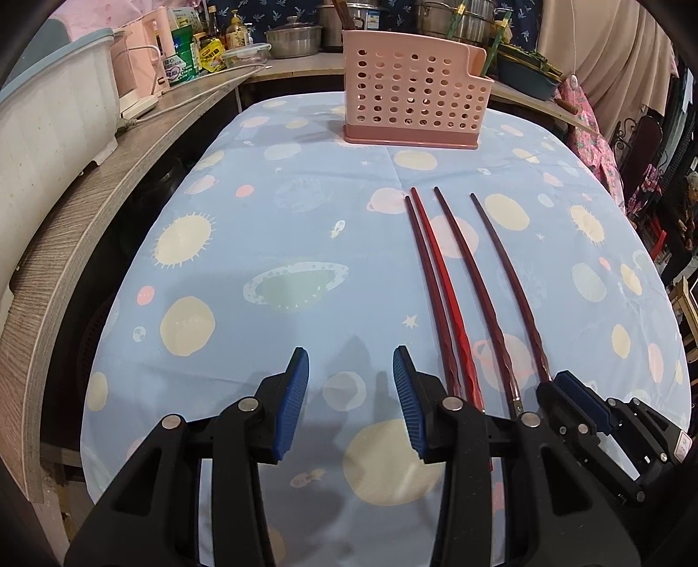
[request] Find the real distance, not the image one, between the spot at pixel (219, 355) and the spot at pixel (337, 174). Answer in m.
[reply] 0.20
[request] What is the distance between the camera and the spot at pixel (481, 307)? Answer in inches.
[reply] 7
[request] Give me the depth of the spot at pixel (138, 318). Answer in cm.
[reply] 17
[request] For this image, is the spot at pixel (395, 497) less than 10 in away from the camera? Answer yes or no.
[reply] Yes
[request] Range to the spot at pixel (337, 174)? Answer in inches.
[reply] 10
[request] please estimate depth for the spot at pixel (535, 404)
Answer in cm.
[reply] 13
